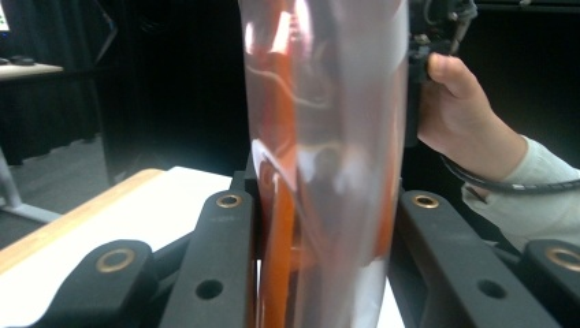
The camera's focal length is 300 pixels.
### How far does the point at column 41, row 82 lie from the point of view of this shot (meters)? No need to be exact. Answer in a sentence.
The camera sees the point at column 41, row 82 at a depth of 1.04 meters.

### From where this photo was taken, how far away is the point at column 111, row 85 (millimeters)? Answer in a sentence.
The point at column 111, row 85 has a depth from the camera of 1285 millimeters.

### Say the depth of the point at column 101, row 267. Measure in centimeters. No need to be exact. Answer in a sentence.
The point at column 101, row 267 sits 6 centimeters from the camera.

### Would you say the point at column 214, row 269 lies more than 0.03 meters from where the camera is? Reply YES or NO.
YES.

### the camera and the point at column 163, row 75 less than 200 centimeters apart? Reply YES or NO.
YES.

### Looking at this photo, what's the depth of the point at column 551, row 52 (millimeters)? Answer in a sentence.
The distance between the lens and the point at column 551, row 52 is 809 millimeters.

